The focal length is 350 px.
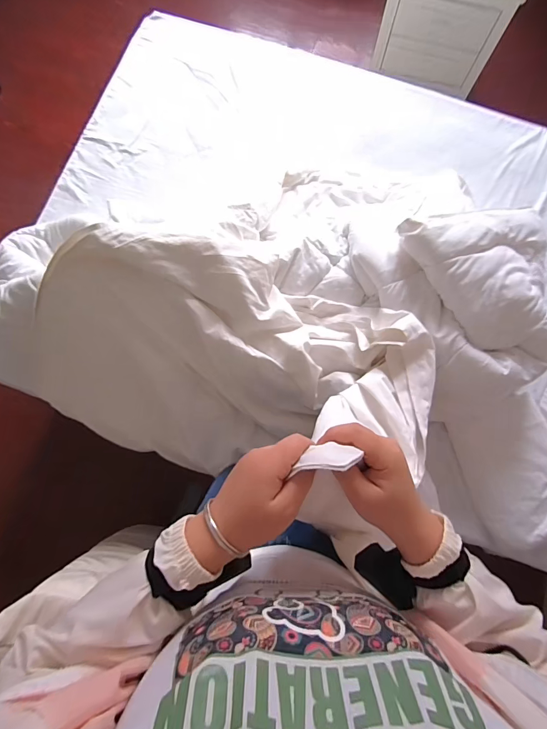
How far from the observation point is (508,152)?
39.67 inches

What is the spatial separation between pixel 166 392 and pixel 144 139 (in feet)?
2.498

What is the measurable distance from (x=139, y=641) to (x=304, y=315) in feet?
2.188

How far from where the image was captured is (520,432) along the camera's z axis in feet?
2.794

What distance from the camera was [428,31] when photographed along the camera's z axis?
1.213 meters

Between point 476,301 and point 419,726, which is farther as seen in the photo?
point 476,301

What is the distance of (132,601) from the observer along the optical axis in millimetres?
297

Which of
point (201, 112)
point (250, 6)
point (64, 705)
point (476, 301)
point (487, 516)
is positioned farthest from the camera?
point (250, 6)

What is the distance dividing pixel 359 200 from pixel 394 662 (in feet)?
3.331

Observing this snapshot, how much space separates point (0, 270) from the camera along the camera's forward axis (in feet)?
2.937

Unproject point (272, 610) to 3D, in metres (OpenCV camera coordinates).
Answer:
(0.001, 0.184, 0.271)

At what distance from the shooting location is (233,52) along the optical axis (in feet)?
3.561

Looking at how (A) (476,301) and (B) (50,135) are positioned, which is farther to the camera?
(B) (50,135)

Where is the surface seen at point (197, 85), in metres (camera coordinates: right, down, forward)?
(-0.226, -0.852, 1.062)

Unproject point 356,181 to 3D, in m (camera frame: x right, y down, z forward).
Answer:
(0.245, -0.536, 0.998)

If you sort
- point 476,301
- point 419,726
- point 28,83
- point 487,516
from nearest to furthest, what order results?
point 419,726, point 476,301, point 487,516, point 28,83

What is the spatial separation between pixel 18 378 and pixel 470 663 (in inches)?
42.09

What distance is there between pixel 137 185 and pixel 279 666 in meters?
1.125

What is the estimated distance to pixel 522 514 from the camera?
81.7cm

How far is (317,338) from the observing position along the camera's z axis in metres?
0.816

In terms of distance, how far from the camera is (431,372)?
0.719 metres

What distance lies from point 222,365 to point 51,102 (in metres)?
1.498

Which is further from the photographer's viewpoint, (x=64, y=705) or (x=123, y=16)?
(x=123, y=16)
